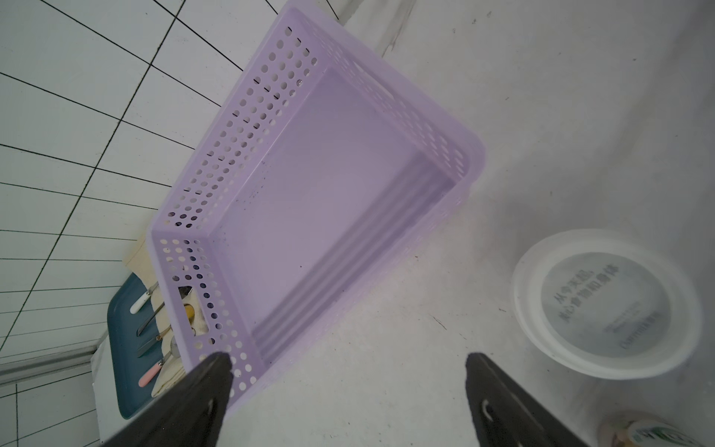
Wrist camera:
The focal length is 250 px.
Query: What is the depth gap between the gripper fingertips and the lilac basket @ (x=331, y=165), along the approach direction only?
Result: 0.241 m
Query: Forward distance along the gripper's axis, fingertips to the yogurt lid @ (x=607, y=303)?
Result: 0.038 m
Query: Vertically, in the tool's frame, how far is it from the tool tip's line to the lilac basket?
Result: 0.010 m up
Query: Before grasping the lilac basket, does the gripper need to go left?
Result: yes
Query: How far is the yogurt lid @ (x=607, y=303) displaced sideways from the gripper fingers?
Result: 0.136 m to the right
